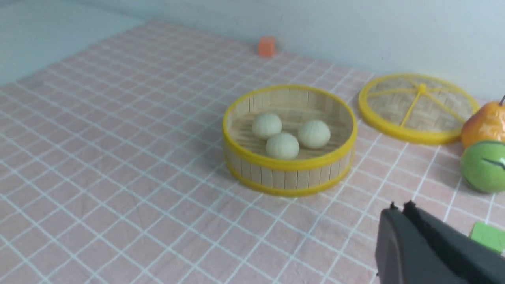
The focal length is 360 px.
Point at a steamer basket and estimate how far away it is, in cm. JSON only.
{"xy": [300, 176], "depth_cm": 52.4}
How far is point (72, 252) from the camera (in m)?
0.484
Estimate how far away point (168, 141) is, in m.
0.670
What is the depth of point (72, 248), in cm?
48.9
